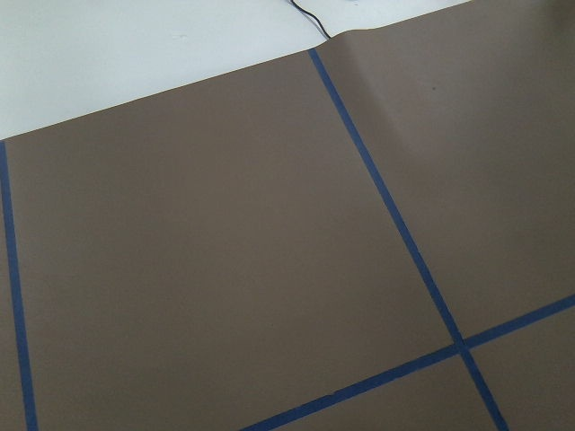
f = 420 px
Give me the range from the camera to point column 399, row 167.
approximately 18.8 in
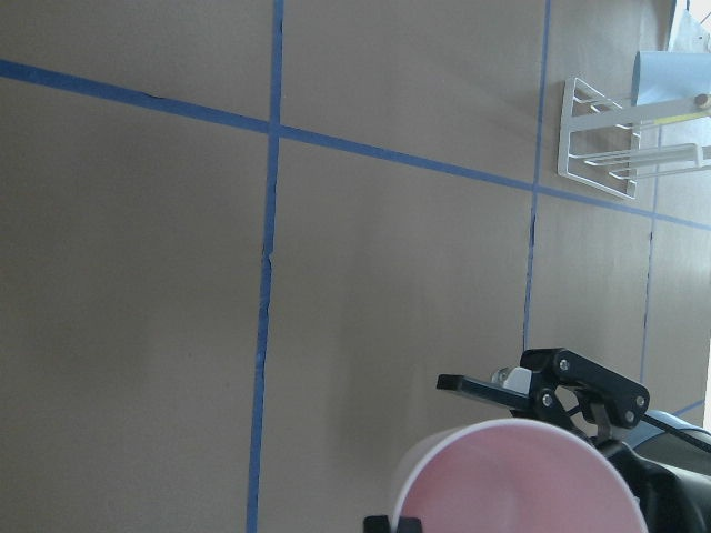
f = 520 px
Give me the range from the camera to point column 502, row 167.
approximately 24.4 in
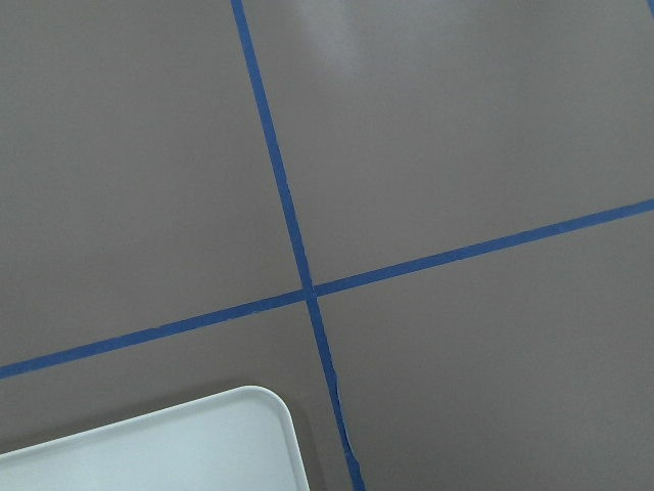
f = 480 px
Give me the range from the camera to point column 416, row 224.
approximately 16.7 in
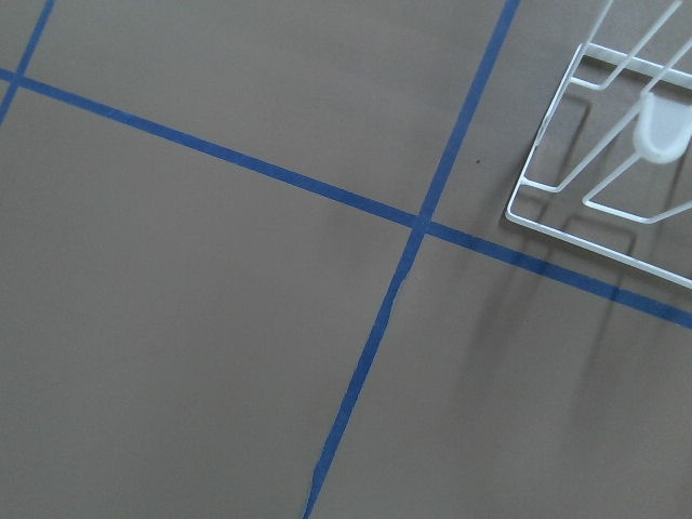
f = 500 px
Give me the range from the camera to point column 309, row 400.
approximately 14.2 in
